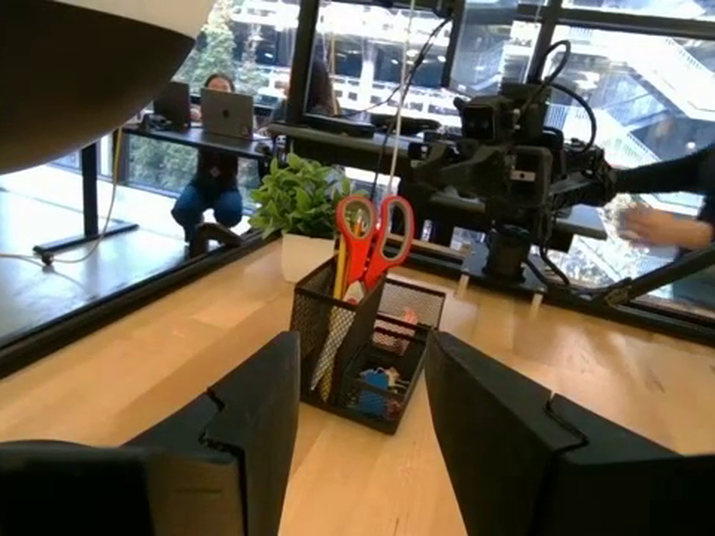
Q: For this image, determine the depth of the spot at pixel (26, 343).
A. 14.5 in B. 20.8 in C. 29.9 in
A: A
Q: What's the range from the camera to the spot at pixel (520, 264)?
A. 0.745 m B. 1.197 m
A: A
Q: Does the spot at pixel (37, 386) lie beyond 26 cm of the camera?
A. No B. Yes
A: B
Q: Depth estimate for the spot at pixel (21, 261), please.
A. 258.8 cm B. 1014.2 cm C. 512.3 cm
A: A
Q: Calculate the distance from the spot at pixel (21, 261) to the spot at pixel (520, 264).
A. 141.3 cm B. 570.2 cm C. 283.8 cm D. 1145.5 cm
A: C
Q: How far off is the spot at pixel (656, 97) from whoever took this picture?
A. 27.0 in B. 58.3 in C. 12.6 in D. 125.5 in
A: D
